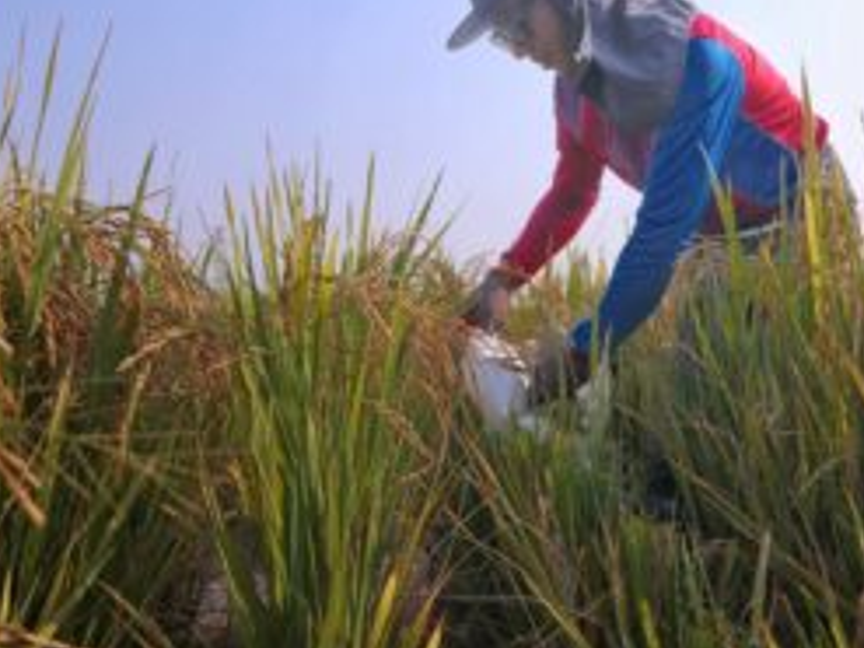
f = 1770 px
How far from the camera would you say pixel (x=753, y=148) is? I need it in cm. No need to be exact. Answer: It's roughly 310 cm from the lens.
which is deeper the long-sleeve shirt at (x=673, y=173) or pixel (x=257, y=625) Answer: Farther: the long-sleeve shirt at (x=673, y=173)
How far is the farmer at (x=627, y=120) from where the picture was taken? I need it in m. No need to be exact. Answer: Depth: 3.13 m.
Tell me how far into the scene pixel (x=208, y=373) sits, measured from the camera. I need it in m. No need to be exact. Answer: It's 1.83 m away.
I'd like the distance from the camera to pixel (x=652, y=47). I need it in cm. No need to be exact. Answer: Approximately 305 cm.
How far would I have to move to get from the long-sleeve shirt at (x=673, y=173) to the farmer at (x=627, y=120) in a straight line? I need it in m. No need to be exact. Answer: About 0.38 m apart.
